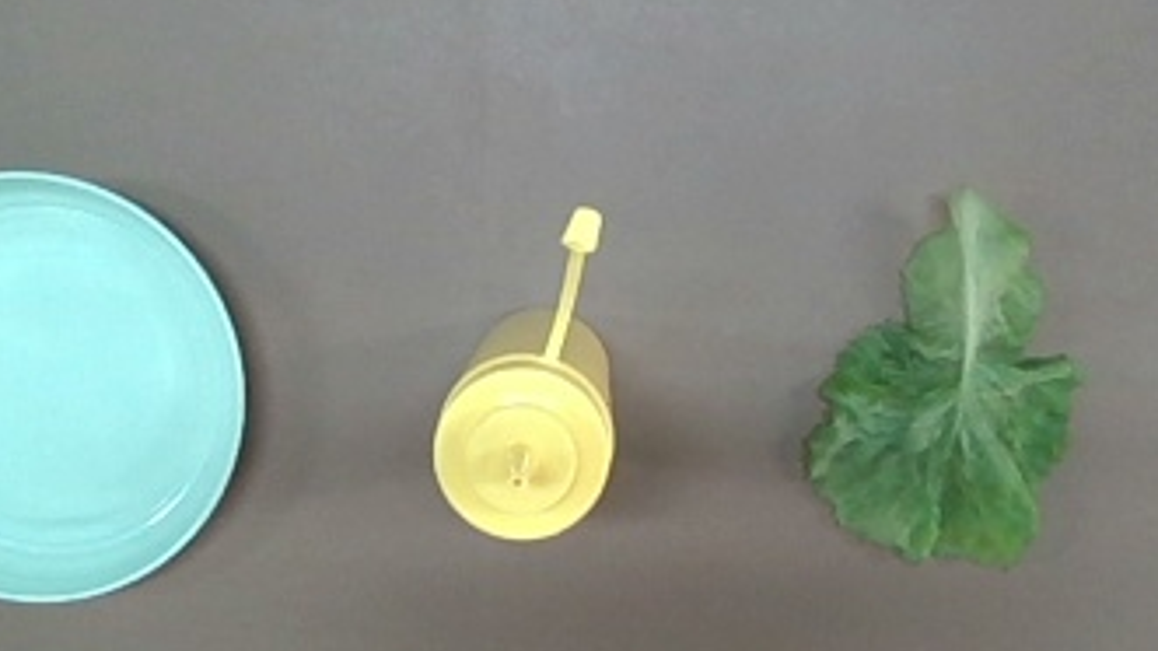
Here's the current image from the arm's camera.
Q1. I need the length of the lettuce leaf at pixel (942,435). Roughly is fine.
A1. Around 159 mm, longest side.

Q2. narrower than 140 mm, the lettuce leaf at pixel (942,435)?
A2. Yes.

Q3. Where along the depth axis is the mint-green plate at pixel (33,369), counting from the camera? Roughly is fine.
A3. Looks like 628 mm.

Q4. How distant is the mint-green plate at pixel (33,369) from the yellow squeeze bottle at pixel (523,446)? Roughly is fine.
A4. They're about 290 mm apart.

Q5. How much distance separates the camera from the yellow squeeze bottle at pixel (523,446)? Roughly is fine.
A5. The yellow squeeze bottle at pixel (523,446) sits about 461 mm away.

